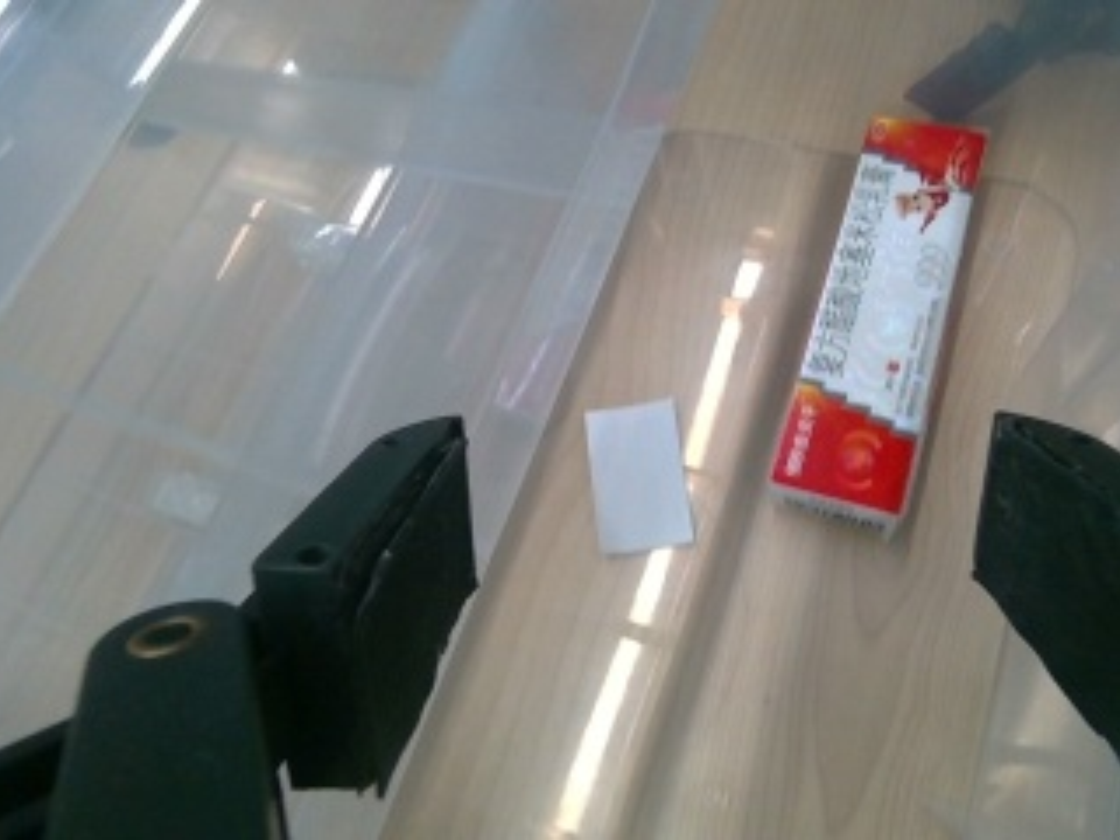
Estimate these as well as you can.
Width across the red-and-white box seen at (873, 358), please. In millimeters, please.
39 mm

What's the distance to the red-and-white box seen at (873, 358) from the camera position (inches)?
9.3 in

